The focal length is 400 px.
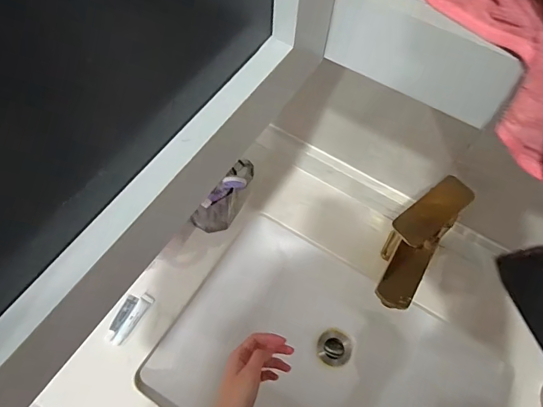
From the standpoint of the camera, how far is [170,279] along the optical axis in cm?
57.8

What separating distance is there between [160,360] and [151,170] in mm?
451

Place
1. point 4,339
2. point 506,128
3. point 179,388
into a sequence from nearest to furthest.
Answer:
point 4,339 < point 506,128 < point 179,388

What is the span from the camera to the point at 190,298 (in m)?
0.58

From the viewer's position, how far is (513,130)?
23.6cm

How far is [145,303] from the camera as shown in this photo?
0.56 meters

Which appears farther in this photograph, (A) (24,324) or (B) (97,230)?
(B) (97,230)

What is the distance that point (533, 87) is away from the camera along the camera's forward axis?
0.23m

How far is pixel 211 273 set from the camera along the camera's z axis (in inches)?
23.65

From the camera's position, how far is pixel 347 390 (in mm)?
671

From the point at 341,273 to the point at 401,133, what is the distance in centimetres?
29.9

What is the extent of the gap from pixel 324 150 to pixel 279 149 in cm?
7.0

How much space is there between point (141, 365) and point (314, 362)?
1.004 feet

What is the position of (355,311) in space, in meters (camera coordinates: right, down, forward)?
(0.147, 0.191, 0.711)

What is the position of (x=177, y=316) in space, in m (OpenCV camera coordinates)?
(-0.133, 0.161, 0.566)

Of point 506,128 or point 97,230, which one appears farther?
point 506,128

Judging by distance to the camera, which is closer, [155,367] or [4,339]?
[4,339]

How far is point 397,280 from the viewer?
469 mm

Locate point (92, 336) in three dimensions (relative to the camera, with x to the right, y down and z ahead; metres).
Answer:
(-0.235, 0.175, 0.522)

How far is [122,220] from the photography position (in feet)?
0.62

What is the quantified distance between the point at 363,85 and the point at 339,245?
0.26m

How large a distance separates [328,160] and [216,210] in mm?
192

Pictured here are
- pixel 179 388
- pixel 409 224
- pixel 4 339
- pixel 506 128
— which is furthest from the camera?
pixel 179 388
